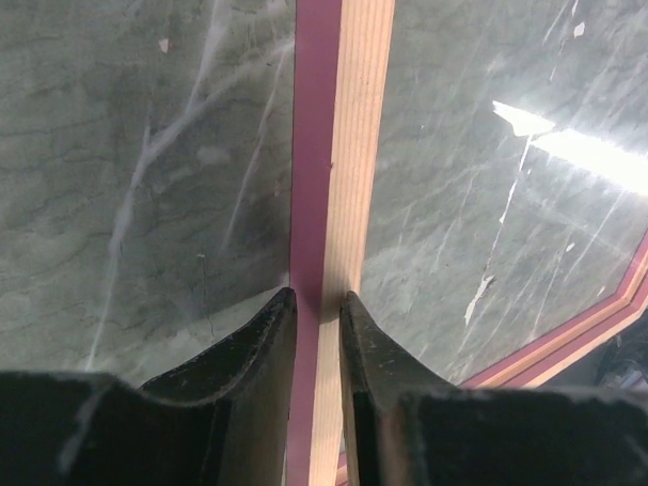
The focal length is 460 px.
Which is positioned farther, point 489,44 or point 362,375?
point 489,44

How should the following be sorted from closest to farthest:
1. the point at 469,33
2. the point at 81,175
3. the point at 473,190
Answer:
the point at 81,175, the point at 469,33, the point at 473,190

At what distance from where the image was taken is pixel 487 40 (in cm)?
15.7

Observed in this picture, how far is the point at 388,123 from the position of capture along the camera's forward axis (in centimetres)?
15.0

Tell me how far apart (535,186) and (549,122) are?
0.110ft

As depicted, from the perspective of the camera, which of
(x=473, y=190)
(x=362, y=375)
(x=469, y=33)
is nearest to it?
(x=362, y=375)

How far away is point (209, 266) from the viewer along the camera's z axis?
0.14 meters

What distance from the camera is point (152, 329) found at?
0.457ft

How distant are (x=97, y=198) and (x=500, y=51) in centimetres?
14.0

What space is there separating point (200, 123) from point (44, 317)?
0.209 ft

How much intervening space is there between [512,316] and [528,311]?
0.74 inches

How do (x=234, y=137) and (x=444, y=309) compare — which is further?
(x=444, y=309)

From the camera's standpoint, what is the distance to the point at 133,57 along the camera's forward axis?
101 millimetres

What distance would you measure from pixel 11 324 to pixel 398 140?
0.12 meters

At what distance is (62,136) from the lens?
101mm

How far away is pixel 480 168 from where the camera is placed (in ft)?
0.62

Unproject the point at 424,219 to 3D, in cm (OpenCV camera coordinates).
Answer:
(4.1, -1.0, 18.6)

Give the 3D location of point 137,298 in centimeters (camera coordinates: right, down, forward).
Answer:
(-5.3, 1.6, 13.1)

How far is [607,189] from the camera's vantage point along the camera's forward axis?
27.2 cm

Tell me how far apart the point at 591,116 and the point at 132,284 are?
21.8 centimetres

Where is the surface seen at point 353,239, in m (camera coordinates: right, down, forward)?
(0.009, -0.001, 0.142)

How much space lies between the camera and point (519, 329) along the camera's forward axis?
0.30m

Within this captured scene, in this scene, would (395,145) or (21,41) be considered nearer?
(21,41)
